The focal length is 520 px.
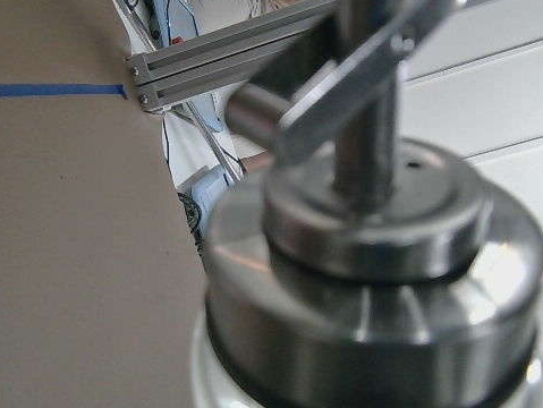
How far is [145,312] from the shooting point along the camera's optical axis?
509 mm

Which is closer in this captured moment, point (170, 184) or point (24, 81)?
point (24, 81)

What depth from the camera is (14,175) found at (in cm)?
38.4

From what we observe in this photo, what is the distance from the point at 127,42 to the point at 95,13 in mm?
55

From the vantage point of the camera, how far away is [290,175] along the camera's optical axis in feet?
0.54

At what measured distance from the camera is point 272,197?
0.16m

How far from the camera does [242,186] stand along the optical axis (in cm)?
18.5

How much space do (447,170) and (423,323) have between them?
5.3 centimetres

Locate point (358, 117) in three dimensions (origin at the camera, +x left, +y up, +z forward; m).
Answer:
(-0.024, 0.024, 0.143)

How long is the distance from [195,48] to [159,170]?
14.6 cm

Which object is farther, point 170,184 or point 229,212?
point 170,184

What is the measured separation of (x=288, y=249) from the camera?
0.15 meters

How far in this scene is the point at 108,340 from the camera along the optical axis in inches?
17.37

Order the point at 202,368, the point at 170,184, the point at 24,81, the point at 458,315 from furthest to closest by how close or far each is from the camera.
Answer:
the point at 170,184 > the point at 24,81 > the point at 202,368 > the point at 458,315

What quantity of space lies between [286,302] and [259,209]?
0.125 feet

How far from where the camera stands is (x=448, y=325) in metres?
0.14

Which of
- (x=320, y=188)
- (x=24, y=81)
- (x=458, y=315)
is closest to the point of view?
(x=458, y=315)

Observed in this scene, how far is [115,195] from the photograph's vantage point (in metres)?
0.51

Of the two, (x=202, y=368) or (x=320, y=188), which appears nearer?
(x=320, y=188)

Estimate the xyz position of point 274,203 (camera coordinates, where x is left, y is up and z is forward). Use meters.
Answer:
(-0.001, 0.000, 0.157)

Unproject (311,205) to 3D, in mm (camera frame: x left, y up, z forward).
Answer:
(-12, 0, 152)

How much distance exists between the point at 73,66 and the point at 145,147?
0.420 feet

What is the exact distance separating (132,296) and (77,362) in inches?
4.01
